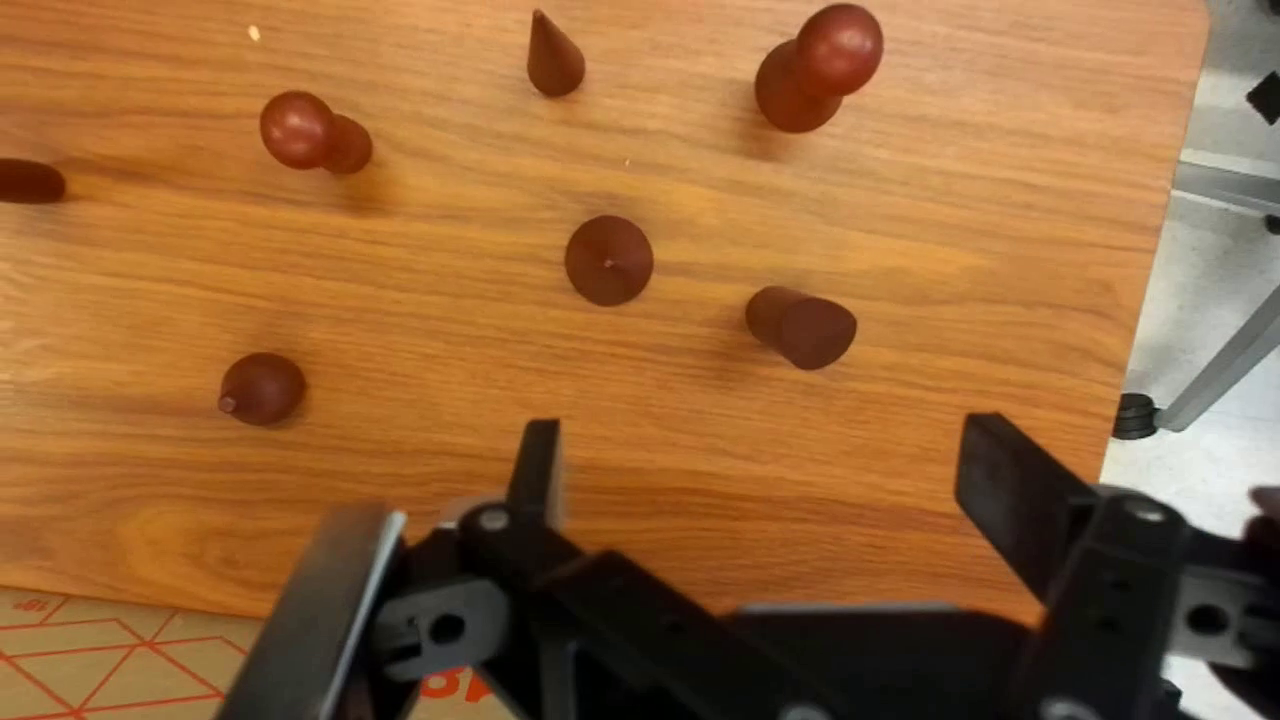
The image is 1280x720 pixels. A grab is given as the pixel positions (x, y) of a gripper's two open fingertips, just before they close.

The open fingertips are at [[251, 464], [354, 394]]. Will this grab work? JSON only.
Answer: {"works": false, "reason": "slips"}

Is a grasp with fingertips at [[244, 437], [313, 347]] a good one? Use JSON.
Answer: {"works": true}

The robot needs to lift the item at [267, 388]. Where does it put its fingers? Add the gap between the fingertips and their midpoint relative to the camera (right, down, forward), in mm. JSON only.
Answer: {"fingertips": [[237, 449], [296, 319]], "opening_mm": 68, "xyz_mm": [-169, 10, 330]}

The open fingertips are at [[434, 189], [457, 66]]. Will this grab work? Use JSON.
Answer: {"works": false, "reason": "misses"}

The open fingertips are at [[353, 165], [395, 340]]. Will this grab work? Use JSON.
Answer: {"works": false, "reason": "finger_hits_object"}

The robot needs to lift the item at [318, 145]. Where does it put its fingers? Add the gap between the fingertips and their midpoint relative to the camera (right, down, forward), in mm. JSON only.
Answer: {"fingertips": [[312, 196], [335, 74]], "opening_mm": 49, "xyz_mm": [-127, -91, 295]}

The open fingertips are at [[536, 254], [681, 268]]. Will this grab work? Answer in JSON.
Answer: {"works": true}

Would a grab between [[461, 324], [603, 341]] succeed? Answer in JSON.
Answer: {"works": false, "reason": "misses"}

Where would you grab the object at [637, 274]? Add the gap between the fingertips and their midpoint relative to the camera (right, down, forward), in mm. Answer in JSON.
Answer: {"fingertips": [[551, 222], [666, 295]], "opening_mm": 59, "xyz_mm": [-14, -45, 318]}

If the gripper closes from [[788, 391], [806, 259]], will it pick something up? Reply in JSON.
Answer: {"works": true}

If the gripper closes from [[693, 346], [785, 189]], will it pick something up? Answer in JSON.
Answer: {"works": false, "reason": "misses"}

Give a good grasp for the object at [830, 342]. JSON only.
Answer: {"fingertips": [[763, 374], [831, 270]]}

